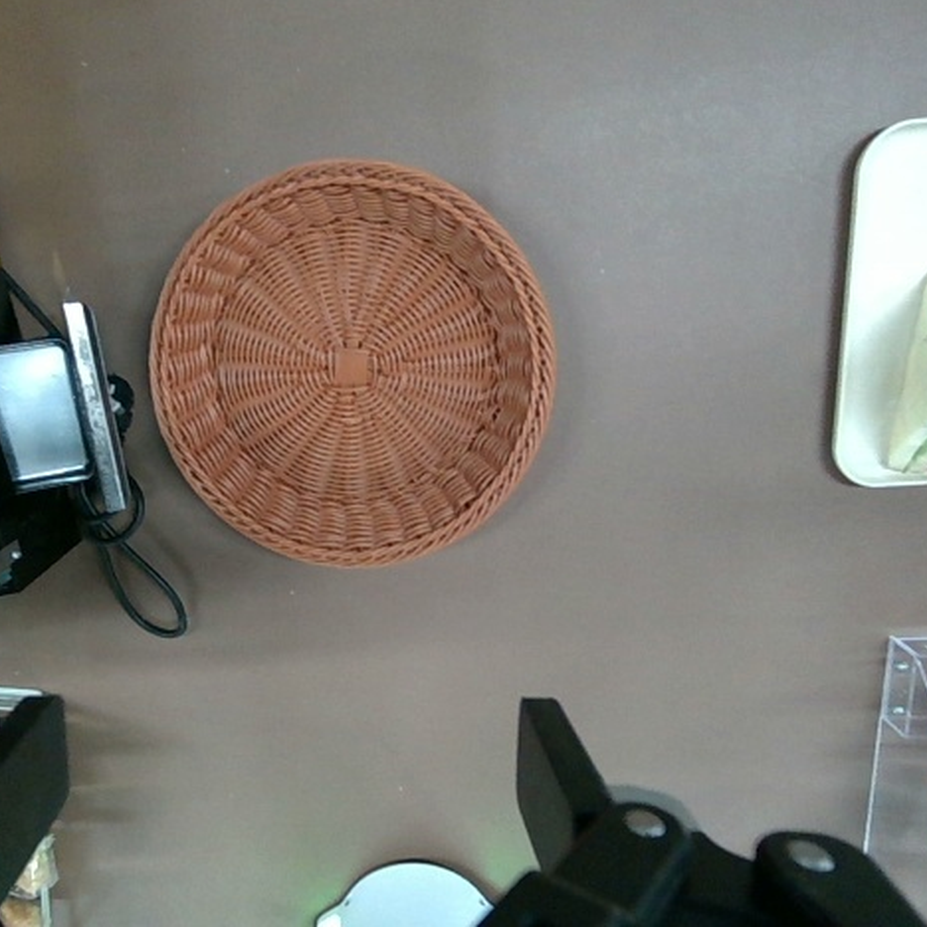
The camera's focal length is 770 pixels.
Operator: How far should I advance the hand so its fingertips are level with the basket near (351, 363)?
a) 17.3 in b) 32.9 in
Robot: a
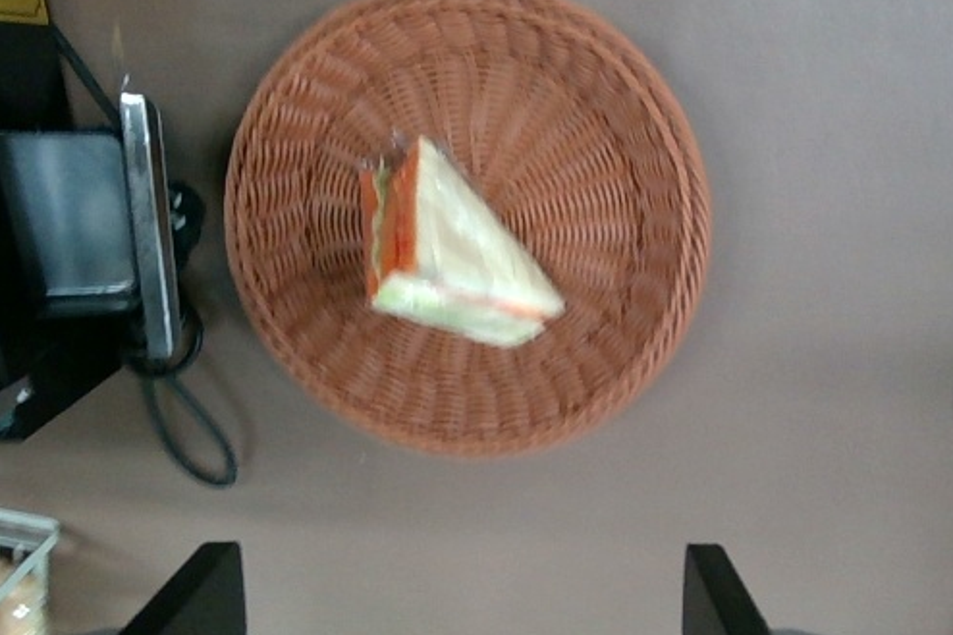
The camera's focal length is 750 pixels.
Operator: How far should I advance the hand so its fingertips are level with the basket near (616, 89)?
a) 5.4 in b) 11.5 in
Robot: b
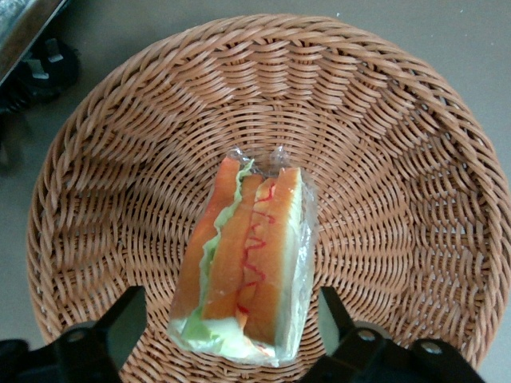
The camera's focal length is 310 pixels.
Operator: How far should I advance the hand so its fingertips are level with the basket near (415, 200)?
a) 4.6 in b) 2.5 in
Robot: b
